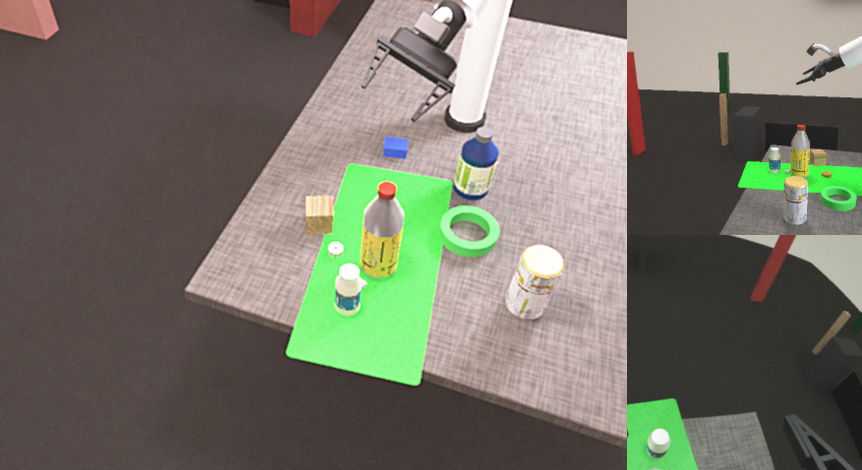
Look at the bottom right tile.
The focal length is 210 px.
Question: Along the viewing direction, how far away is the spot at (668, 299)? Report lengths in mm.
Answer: 1738

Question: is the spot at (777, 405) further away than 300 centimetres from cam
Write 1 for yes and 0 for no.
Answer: 0

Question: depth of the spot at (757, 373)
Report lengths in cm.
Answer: 155.7

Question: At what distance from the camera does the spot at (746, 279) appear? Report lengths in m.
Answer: 2.695

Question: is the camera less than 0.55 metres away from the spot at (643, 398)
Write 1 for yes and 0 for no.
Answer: 0

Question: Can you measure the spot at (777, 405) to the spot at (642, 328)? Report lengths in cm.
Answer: 112.1

